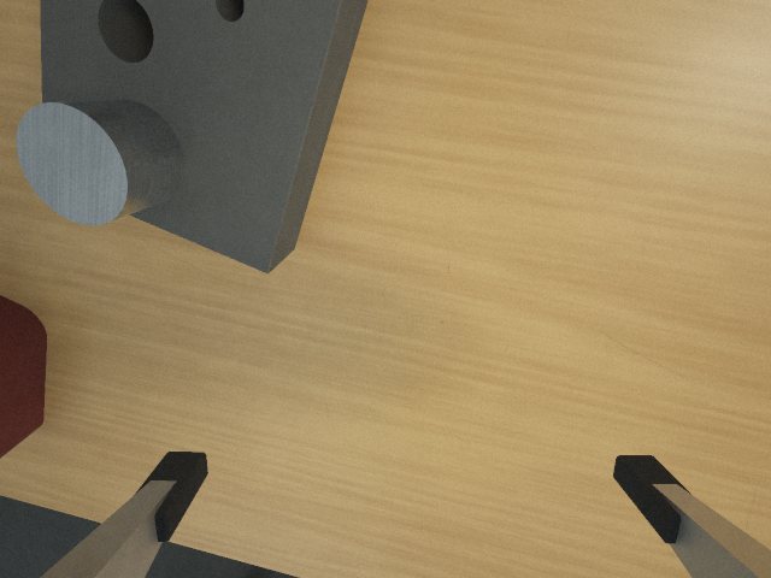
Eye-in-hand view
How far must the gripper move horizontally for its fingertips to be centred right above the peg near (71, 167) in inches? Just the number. 4.9
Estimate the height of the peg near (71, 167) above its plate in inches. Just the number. 1.1
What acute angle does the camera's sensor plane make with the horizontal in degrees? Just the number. 27
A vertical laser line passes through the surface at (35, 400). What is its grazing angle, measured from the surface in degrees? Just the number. 0
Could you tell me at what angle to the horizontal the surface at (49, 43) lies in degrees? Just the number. 0
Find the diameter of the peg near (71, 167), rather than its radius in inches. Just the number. 1.4
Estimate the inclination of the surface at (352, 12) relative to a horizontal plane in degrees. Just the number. 90
